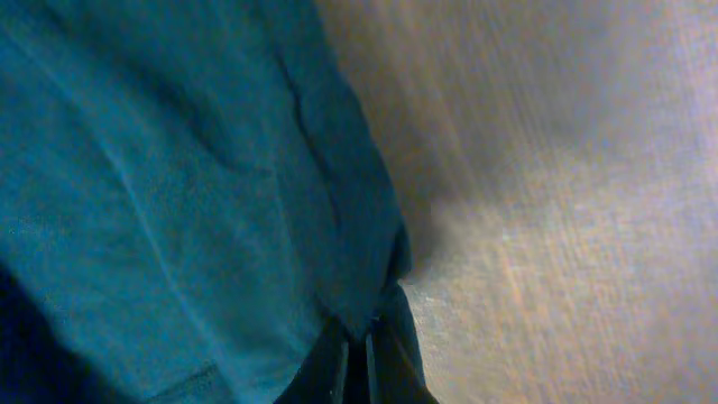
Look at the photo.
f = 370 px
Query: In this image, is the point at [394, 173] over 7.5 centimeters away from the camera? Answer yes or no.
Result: yes
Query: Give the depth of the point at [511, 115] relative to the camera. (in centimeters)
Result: About 13.2 centimeters.
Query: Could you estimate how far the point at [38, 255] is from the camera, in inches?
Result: Roughly 4.6 inches from the viewpoint.
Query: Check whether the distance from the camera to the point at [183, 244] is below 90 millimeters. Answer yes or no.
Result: no
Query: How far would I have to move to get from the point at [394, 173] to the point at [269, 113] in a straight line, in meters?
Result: They're about 0.047 meters apart.
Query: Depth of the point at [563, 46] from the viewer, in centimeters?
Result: 13.1 centimeters, roughly.
